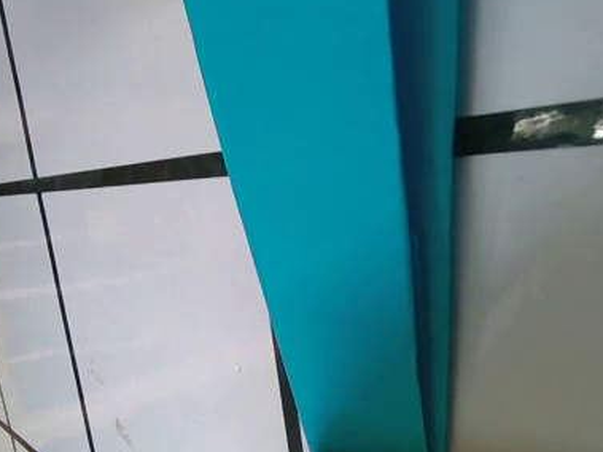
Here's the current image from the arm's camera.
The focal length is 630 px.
* **depth of the teal strip at pixel (307, 166):** 7.6 centimeters
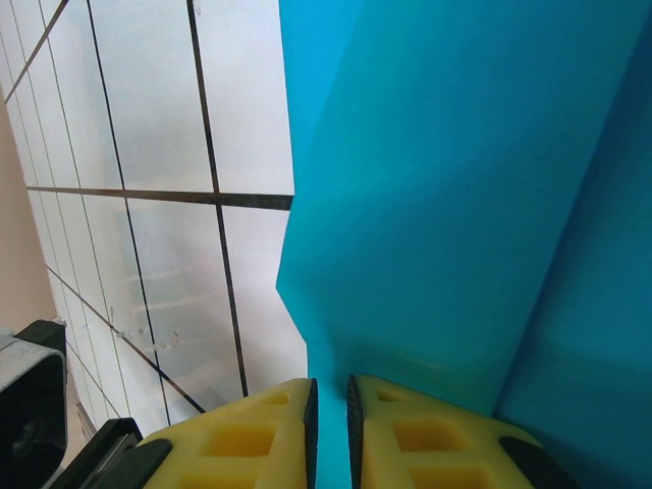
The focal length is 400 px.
* **depth of the paper at pixel (448, 203):** 6.7 centimeters
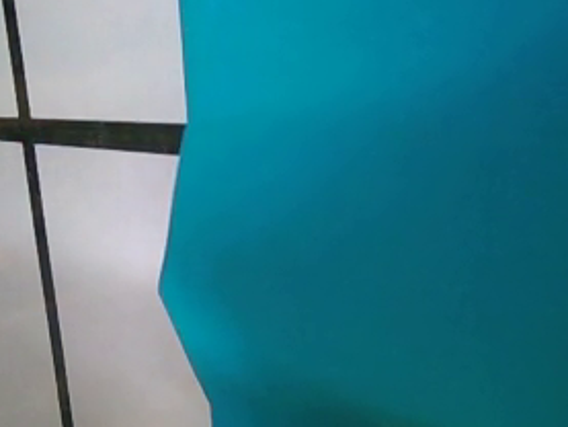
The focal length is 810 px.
* **depth of the teal paper at pixel (493, 132):** 6.8 centimeters
